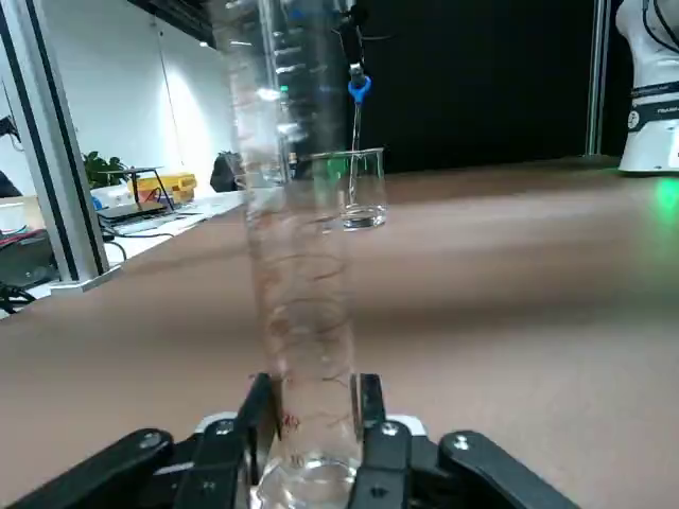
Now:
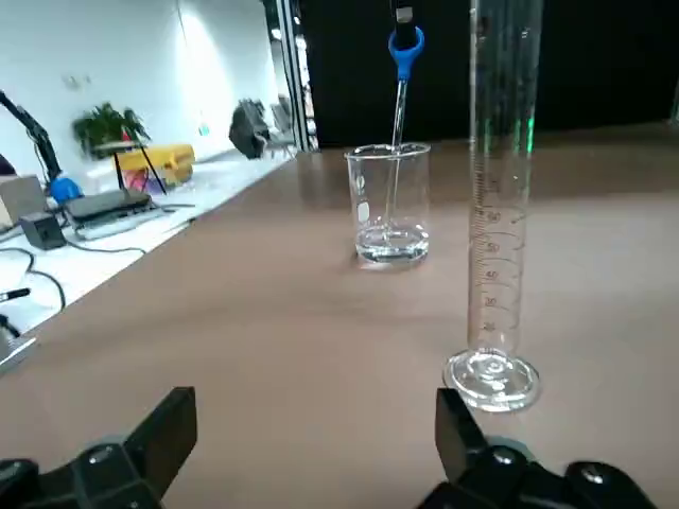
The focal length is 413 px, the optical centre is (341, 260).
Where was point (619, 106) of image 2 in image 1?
[543, 146]
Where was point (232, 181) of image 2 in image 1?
[229, 202]
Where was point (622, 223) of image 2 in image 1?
[518, 205]
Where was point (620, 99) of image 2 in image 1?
[543, 140]
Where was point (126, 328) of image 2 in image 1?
[181, 261]
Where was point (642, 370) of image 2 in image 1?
[500, 251]
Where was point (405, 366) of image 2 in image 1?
[368, 259]
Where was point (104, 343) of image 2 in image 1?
[169, 267]
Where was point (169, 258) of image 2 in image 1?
[196, 236]
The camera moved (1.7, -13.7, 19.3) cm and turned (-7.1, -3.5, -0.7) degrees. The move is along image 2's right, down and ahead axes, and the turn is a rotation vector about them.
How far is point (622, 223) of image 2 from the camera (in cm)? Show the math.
Same point in image 1: (518, 205)
Lens distortion: small
With the camera's turn undone = (518, 205) rotated by (7.1, 3.5, 0.7) degrees = (555, 152)
Disparity in y = 152 − 223 = -71 px
Pixels from centre = 152 − 260 = -108 px
Depth = (focal length × move down − pixels from centre × move ahead) ÷ disparity = (413 × (-13.7) − (-108) × 19.3) ÷ (-71) = (-5658.1 − (-2084.4)) ÷ (-71) = -3573.7 ÷ (-71) = 50.3 cm
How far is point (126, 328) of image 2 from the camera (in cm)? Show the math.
Same point in image 1: (181, 261)
Lens distortion: small
With the camera's turn undone = (181, 261) rotated by (7.1, 3.5, 0.7) degrees = (209, 208)
Disparity in y = 208 − 328 = -120 px
Pixels from centre = 208 − 260 = -52 px
Depth = (focal length × move down − pixels from centre × move ahead) ÷ disparity = (413 × (-13.7) − (-52) × 19.3) ÷ (-120) = (-5658.1 − (-1003.6)) ÷ (-120) = -4654.5 ÷ (-120) = 38.8 cm
